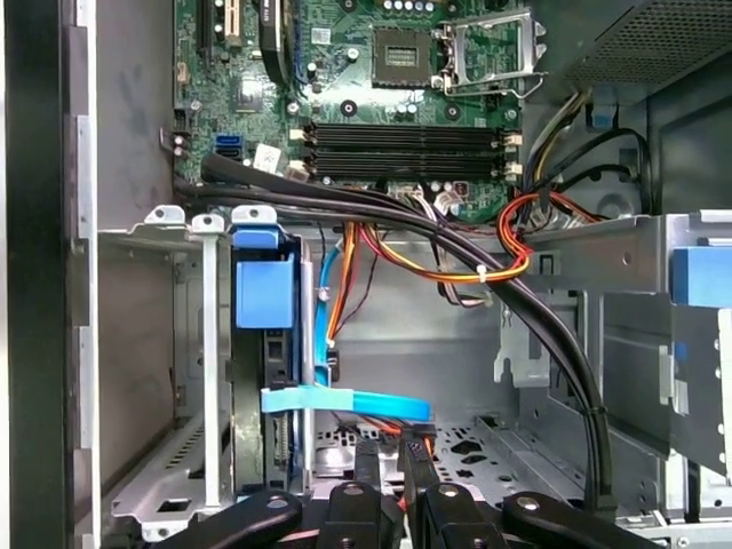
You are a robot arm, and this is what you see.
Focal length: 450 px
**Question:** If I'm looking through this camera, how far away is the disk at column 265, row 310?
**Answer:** 17.7 centimetres

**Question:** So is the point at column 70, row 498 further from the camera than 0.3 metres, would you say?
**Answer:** no

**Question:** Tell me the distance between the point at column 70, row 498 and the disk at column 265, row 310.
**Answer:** 9.5 centimetres

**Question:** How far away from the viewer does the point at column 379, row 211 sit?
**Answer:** 25.6 centimetres

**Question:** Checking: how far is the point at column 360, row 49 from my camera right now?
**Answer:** 31.9 centimetres

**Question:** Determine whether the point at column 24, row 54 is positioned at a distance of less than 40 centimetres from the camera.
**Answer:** yes

